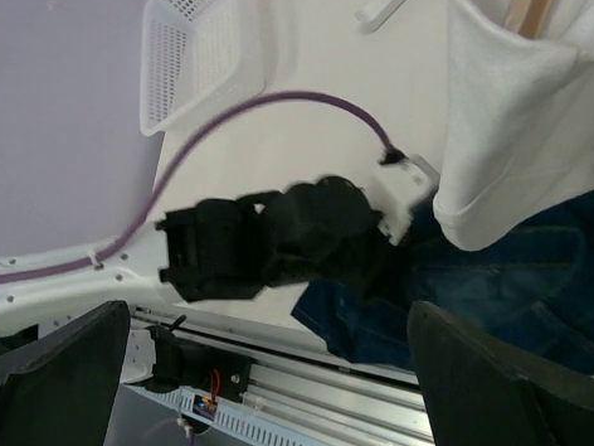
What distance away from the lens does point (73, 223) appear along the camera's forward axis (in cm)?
92.7

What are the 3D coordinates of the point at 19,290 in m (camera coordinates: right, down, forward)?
(-0.232, 0.056, 0.396)

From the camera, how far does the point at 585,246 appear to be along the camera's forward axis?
0.46 meters

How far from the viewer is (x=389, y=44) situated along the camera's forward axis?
2.350 ft

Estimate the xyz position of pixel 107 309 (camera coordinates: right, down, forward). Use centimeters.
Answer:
(-5.3, 2.4, 13.4)

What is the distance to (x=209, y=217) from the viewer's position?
1.321 feet

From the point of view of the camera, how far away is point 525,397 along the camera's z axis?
0.08 meters

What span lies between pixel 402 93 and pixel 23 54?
659 mm

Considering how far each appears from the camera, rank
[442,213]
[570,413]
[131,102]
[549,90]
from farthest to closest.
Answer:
[131,102]
[442,213]
[549,90]
[570,413]

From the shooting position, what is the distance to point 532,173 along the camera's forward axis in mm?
219

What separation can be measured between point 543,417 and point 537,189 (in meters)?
0.17

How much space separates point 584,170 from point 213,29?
0.92 metres

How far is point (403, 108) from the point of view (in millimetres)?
672

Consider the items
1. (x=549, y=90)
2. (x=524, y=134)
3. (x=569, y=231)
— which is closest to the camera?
(x=549, y=90)

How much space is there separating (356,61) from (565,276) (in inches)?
17.24

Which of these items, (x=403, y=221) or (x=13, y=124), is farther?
(x=13, y=124)

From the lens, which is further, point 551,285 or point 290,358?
point 290,358

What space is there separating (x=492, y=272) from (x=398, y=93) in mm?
292

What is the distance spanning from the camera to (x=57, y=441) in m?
0.10

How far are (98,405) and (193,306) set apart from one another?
0.75 metres

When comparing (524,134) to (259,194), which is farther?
(259,194)

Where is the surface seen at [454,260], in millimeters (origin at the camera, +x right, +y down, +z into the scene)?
(168, 40, 533)

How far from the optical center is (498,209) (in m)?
0.22
